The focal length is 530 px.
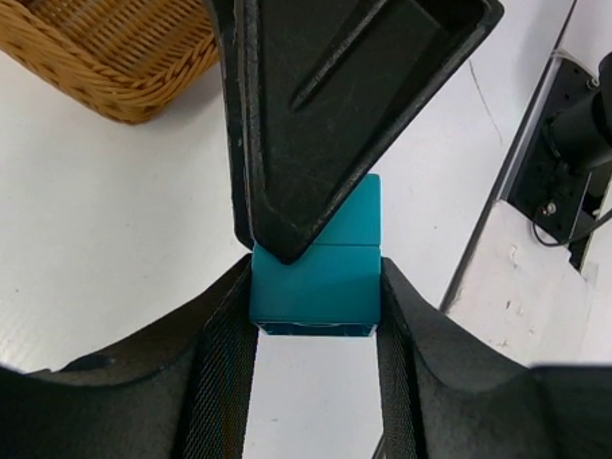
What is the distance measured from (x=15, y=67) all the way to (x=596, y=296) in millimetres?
526

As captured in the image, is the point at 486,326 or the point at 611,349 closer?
the point at 486,326

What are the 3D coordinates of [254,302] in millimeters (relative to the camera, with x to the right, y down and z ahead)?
(-12, 17, 126)

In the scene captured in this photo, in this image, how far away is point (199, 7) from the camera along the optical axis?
1.333 feet

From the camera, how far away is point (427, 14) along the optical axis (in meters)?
0.122

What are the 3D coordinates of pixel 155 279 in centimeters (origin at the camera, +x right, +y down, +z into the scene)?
(-10.0, 3.3, 35.8)

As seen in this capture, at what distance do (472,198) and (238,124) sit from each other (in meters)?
0.373

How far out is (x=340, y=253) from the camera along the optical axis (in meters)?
0.130

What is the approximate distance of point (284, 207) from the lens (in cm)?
12.2

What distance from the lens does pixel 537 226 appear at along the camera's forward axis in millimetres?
468

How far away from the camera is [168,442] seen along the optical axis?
70 mm

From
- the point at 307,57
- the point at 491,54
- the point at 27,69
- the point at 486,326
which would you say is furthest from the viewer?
the point at 491,54

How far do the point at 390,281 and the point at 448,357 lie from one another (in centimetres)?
4.3

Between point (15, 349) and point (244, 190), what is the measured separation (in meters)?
0.263

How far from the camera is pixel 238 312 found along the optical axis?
11.5 centimetres

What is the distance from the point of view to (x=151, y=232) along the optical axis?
1.195ft

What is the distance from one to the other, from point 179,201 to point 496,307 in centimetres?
27.1

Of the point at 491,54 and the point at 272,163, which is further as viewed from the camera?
the point at 491,54

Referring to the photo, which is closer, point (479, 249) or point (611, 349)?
point (479, 249)

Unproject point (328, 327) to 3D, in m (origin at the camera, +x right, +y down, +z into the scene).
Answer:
(0.006, 0.024, 0.131)

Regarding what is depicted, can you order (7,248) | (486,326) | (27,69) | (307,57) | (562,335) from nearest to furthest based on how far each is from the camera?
(307,57) → (7,248) → (27,69) → (486,326) → (562,335)

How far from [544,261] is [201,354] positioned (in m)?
0.448

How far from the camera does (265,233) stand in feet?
0.402
